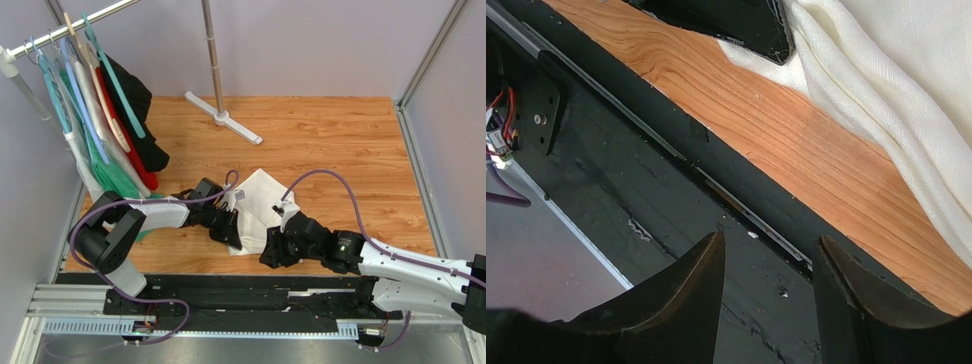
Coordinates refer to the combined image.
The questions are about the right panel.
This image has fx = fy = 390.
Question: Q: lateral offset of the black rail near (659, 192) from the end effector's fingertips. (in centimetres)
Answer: 8.3 to the left

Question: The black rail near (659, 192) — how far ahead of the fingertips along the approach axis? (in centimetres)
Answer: 11.1

